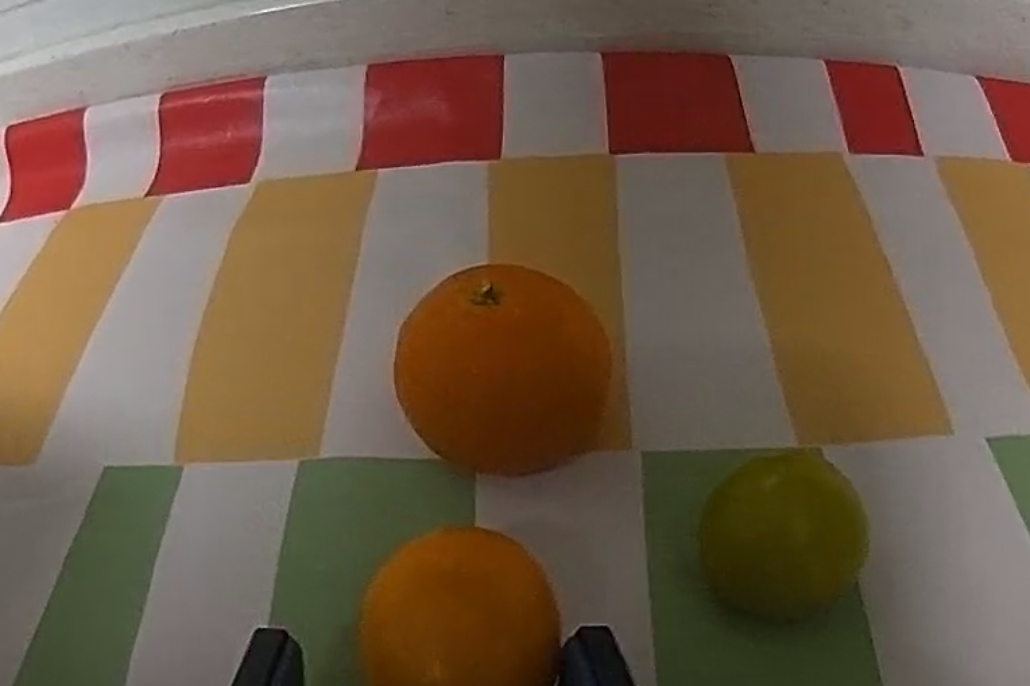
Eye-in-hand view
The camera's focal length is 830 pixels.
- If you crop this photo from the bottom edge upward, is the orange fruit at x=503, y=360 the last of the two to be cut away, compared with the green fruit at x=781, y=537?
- yes
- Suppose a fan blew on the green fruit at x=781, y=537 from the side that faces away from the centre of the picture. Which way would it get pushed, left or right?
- left
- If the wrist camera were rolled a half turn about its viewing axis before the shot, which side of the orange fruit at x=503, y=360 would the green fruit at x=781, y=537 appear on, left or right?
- left
